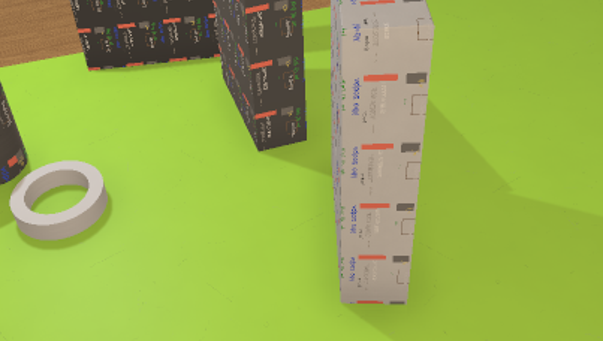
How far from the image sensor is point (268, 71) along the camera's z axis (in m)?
0.731

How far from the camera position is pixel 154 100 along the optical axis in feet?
2.925

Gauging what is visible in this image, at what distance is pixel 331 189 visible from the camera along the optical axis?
2.450ft

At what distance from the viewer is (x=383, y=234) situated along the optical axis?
56.8 centimetres

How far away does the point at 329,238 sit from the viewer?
2.266 ft

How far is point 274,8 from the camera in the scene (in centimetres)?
68.5

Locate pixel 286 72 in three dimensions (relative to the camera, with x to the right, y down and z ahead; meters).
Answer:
(-0.017, -0.110, 0.741)

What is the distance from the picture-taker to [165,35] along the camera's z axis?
93.7 cm

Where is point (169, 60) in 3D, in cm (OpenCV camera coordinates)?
(-19.7, -16.6, 96.6)

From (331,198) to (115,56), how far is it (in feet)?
1.394

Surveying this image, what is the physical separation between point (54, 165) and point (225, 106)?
242mm

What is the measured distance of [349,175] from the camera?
52.6 centimetres

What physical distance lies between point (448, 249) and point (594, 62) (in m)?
0.397

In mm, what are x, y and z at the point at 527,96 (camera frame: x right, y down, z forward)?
(272, -93, 867)

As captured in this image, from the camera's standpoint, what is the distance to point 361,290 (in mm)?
616
